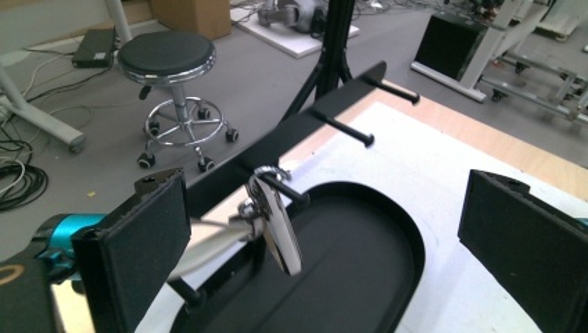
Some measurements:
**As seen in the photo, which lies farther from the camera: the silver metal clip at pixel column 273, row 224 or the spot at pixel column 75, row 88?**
I'd go with the spot at pixel column 75, row 88.

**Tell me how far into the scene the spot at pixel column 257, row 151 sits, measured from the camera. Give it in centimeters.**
Somewhere near 16.7 centimetres.

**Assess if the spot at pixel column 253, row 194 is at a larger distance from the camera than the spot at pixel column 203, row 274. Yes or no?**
no

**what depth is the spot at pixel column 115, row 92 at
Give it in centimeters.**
It's roughly 155.7 centimetres from the lens.

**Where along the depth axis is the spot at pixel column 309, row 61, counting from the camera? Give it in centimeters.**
That's 197.9 centimetres.

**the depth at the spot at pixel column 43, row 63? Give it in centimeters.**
The camera is 169.1 centimetres from the spot at pixel column 43, row 63.

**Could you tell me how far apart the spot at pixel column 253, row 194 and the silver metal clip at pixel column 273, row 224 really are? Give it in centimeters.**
Around 2.1 centimetres.

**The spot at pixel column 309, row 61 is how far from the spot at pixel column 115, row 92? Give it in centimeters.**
I'd say 115.5 centimetres.

